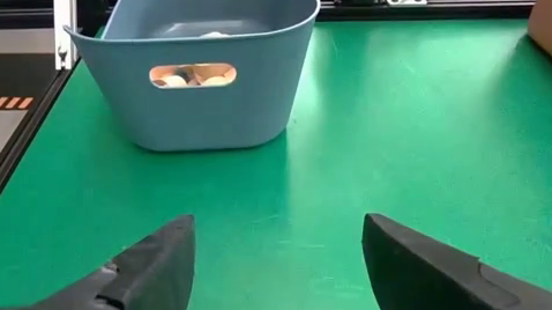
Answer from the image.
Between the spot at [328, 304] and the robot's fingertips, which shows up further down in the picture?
the spot at [328, 304]
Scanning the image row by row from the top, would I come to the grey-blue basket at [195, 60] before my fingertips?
yes
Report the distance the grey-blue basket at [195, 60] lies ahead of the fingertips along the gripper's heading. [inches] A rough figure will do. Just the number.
7
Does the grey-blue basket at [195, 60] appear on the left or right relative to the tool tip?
left
